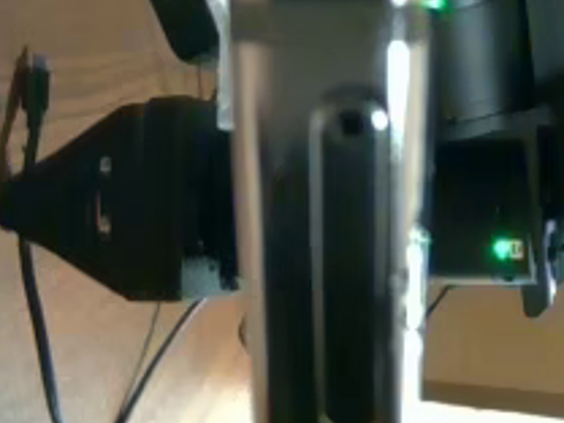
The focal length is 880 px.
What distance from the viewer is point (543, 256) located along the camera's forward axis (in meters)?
0.270

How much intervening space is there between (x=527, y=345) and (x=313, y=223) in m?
0.930

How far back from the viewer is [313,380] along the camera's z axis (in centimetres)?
6.1

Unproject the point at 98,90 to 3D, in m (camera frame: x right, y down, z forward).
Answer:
(-0.089, -0.060, 0.444)

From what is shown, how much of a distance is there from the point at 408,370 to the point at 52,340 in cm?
36.8

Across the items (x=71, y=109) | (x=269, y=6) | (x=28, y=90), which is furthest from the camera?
(x=71, y=109)

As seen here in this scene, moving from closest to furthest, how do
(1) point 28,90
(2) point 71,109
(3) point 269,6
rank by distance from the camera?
1. (3) point 269,6
2. (1) point 28,90
3. (2) point 71,109

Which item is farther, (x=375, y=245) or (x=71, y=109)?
(x=71, y=109)

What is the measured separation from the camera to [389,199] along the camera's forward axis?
56 mm

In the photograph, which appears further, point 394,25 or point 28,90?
point 28,90

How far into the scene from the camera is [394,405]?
6.2 centimetres

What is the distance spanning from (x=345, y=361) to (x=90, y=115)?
15.39 inches

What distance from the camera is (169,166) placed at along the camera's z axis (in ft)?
0.936

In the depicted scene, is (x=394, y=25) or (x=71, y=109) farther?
(x=71, y=109)

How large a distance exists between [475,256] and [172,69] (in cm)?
31.4

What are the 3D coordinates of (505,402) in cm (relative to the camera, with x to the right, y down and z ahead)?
(24.7, 21.0, 95.7)

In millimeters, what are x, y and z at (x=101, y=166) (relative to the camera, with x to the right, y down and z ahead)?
(-62, -16, 315)

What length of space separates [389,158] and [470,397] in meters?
0.956

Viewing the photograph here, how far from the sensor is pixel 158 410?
0.552m

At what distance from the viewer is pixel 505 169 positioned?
0.855 feet

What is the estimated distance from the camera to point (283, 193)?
5.6cm

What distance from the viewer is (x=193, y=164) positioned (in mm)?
287

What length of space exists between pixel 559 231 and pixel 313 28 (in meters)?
0.243
